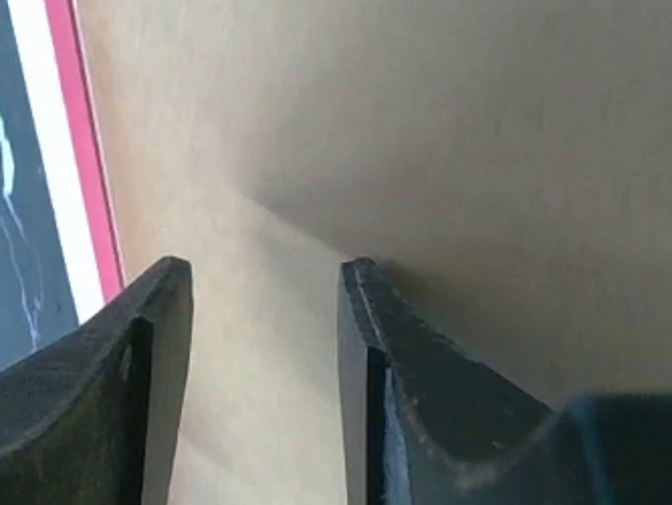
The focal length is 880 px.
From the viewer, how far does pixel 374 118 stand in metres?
0.134

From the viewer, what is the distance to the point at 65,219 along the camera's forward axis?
0.213 m

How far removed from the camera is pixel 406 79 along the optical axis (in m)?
0.127

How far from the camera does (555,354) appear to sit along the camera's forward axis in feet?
0.442

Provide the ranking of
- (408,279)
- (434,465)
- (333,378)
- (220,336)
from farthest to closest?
(220,336), (333,378), (408,279), (434,465)

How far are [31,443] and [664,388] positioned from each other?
8.8 centimetres

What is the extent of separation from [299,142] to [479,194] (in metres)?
0.035

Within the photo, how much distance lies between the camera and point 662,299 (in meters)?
0.118

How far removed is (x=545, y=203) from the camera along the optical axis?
122 mm

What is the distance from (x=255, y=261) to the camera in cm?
17.2

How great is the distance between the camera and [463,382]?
0.296ft

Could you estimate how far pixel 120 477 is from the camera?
0.329 ft

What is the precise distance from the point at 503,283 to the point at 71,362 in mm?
67

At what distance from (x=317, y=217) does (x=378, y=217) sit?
14 millimetres

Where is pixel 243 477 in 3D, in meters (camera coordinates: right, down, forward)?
(-0.023, 0.055, 0.220)

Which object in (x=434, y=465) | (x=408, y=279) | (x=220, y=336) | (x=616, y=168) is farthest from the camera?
(x=220, y=336)

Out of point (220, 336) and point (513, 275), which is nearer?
point (513, 275)

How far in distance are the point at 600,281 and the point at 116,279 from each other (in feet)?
0.424

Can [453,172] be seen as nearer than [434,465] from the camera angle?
No

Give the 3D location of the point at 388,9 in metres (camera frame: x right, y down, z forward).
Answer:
(0.007, -0.035, 0.123)

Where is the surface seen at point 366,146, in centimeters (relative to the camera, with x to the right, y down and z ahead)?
(0.5, -1.7, 13.8)

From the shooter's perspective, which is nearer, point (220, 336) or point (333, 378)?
point (333, 378)
